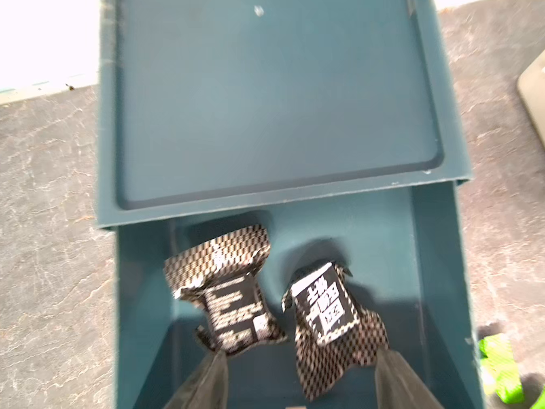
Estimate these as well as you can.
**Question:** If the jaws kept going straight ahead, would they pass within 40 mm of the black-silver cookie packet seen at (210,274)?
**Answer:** no

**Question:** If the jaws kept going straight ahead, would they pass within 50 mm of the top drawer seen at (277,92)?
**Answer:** no

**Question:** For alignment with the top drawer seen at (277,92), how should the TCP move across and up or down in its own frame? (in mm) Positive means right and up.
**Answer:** -10, 79

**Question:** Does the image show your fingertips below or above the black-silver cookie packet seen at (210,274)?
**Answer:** below

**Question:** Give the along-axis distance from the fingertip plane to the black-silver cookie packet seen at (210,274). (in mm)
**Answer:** 85

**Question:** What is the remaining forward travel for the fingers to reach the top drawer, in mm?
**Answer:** 93

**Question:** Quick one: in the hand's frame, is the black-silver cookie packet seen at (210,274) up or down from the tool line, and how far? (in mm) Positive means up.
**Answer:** -26

